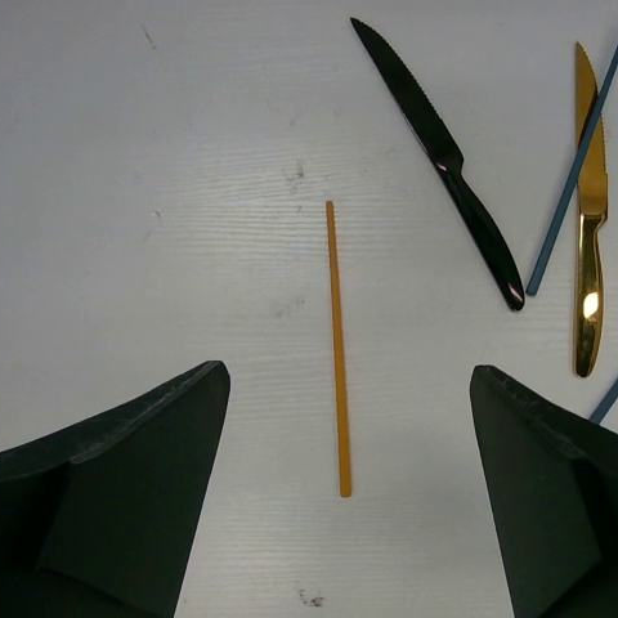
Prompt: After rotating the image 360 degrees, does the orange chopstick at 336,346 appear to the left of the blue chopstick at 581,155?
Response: yes

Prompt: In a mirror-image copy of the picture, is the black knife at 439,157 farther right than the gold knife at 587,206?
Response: yes

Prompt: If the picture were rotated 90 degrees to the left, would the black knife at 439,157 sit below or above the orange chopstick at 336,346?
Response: above

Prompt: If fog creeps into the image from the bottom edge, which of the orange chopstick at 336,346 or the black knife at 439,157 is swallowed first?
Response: the orange chopstick

